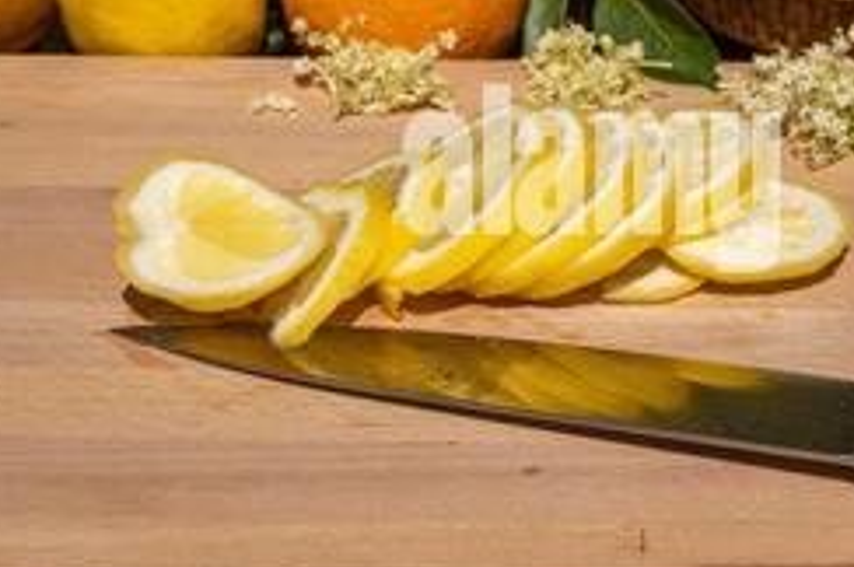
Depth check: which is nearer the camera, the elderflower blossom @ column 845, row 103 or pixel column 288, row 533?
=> Pixel column 288, row 533
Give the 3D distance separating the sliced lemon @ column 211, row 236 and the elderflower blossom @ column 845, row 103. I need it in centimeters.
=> Roughly 20.6 cm
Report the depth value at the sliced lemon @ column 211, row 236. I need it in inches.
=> Roughly 35.5 in
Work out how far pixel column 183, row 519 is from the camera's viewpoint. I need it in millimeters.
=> Roughly 845 mm
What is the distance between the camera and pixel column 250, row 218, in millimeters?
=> Roughly 902 mm
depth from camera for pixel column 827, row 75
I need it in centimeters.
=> Roughly 98.1 cm
